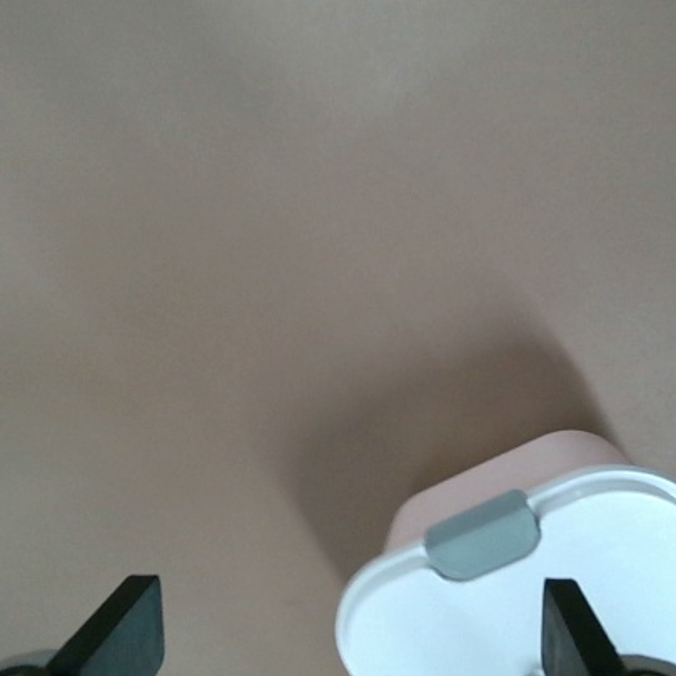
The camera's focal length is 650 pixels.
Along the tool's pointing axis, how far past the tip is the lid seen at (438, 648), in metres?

0.214 m or so.

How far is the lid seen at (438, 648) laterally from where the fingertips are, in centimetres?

Estimate: 3.7 cm right.

